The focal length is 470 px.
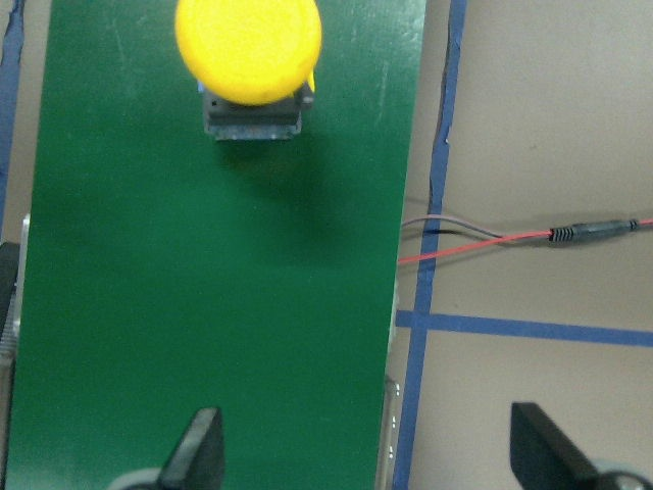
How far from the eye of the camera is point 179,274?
0.19m

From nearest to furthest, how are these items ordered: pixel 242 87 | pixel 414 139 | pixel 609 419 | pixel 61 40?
pixel 242 87 → pixel 61 40 → pixel 414 139 → pixel 609 419

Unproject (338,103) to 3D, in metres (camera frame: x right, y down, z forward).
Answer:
(0.004, -0.059, 0.199)

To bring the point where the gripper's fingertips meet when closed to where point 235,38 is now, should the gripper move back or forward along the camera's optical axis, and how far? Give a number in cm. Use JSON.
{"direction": "back", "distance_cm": 4.3}

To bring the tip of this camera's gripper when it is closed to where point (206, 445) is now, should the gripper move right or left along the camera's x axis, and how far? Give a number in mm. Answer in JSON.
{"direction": "left", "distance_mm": 44}

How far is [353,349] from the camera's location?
202 millimetres

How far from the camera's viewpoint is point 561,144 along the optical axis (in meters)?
0.29

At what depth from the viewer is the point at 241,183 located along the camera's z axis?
195mm

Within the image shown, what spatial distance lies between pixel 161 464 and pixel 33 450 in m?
0.05

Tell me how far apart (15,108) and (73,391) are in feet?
0.52

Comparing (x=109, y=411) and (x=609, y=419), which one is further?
(x=609, y=419)

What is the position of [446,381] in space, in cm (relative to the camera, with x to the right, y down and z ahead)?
(7.1, 8.2, 28.6)

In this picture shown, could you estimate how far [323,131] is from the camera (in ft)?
0.65

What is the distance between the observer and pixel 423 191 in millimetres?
281

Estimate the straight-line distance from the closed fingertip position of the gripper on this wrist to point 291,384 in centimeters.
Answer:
4.8

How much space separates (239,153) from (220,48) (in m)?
0.08

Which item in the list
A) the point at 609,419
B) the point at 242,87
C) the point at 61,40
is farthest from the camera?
the point at 609,419

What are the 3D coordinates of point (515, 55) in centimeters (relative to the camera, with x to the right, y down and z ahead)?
(11.3, -11.5, 28.7)

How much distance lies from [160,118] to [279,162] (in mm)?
50

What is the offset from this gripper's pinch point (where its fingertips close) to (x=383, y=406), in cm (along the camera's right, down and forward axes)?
(1.3, 1.4, 5.2)

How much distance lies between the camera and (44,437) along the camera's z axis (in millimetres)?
185

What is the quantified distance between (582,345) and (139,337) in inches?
10.22

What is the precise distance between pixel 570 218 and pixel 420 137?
4.25 inches

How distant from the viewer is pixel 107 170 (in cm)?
18.7

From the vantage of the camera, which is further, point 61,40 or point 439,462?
point 439,462

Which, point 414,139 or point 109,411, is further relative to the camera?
point 414,139

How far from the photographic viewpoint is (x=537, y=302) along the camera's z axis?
0.959ft
